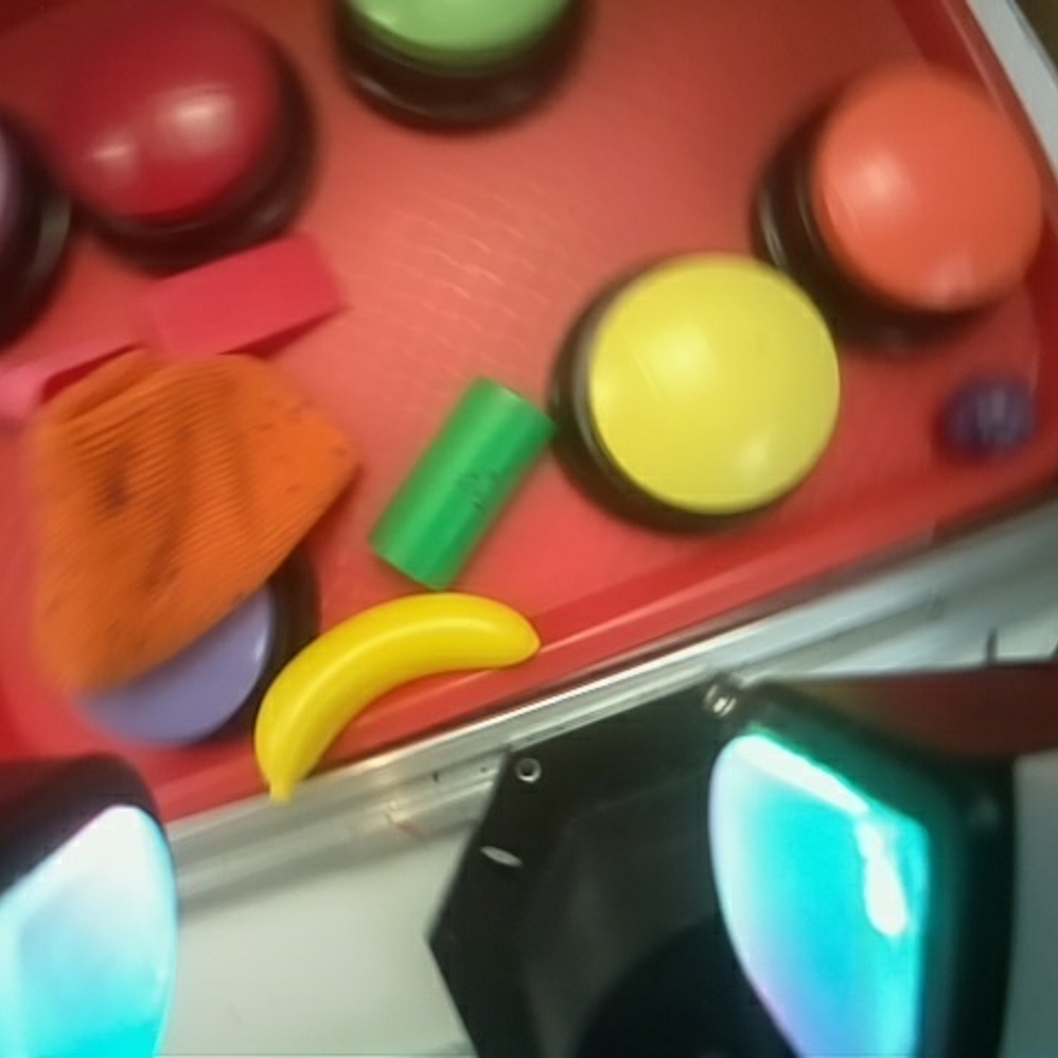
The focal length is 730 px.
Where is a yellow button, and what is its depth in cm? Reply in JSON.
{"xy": [713, 364], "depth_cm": 19.6}
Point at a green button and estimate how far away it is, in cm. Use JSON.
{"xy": [424, 38], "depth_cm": 20.9}
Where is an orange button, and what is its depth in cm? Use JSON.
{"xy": [929, 197], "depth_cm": 19.6}
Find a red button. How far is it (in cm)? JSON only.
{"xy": [173, 100], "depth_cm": 20.5}
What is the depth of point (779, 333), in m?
0.196
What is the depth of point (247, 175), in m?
0.215
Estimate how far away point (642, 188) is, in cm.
23.4
